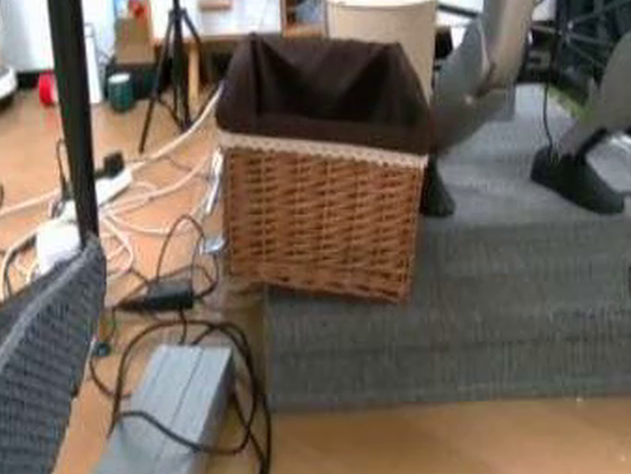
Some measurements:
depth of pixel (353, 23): 125.7 centimeters
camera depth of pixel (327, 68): 121.8 centimeters
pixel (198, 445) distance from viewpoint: 81.8 centimeters
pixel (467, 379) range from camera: 93.3 centimeters
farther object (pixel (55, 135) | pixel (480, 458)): Pixel (55, 135)
